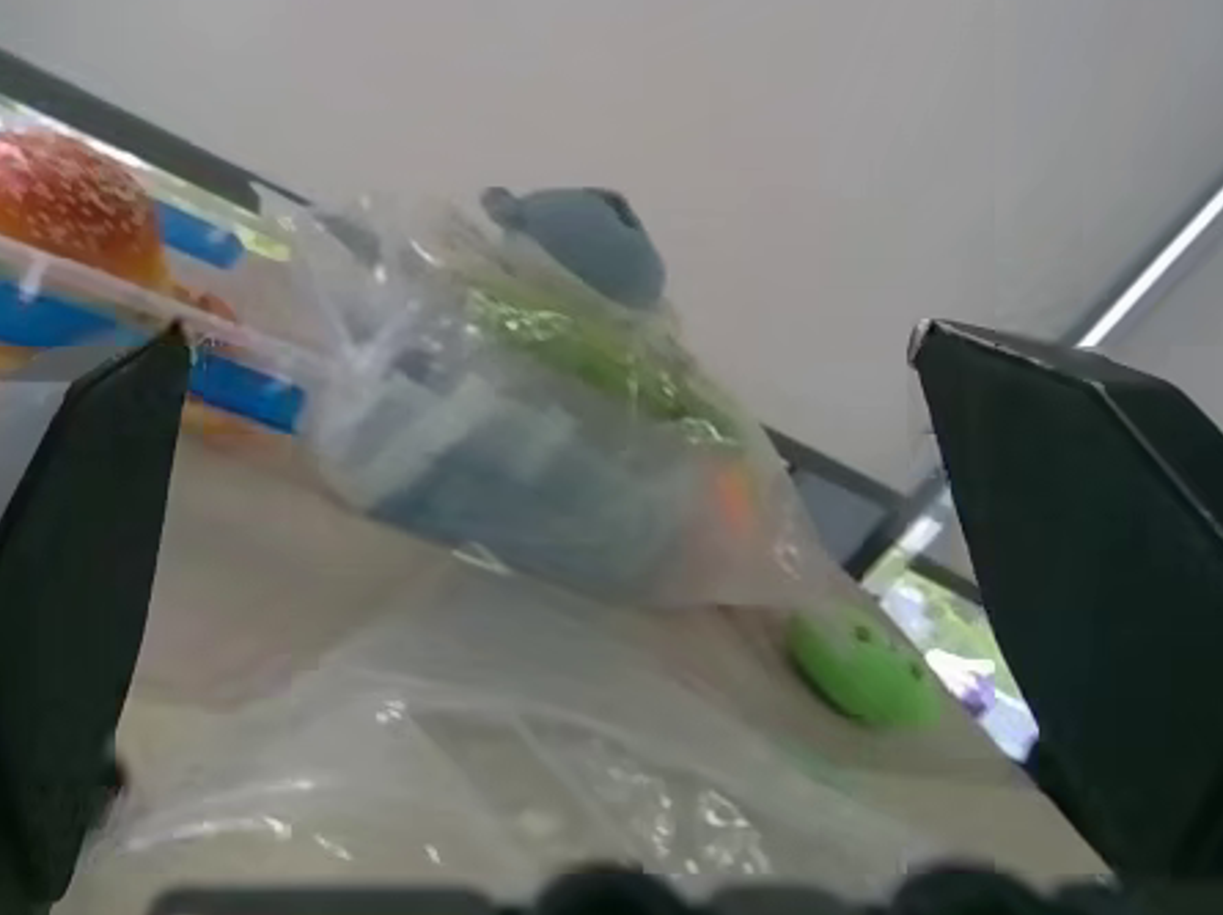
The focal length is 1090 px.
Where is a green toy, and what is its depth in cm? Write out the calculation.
Pixel: (867, 674)
Edge pixels: (830, 703), (893, 634)
Span in pixels = √((893 - 830)² + (703 - 634)²) = 93 px
Actual span ≈ 5.5 cm
Depth = focal length · actual span / span in pixels = 1090 · 5.5 / 93 = 64.5 cm
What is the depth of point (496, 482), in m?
0.465
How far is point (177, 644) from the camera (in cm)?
33.7
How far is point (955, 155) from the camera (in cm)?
95.3
